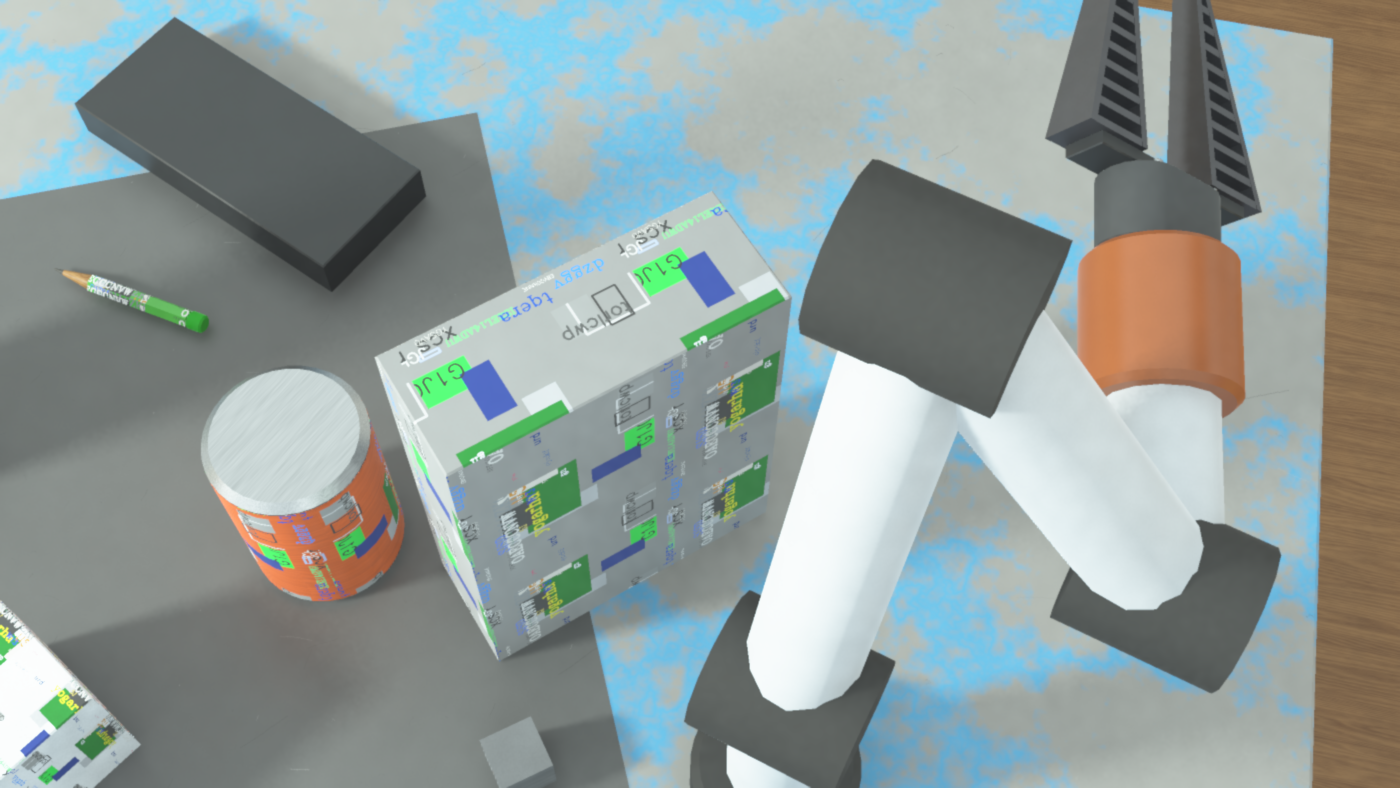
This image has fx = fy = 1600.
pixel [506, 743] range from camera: 72.5 cm
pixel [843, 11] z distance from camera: 96.8 cm
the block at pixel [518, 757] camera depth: 72.2 cm
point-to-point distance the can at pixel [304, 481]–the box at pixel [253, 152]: 26.4 cm
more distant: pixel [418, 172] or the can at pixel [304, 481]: Pixel [418, 172]
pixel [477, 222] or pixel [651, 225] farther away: Pixel [477, 222]
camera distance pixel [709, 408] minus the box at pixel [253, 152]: -20.9 cm
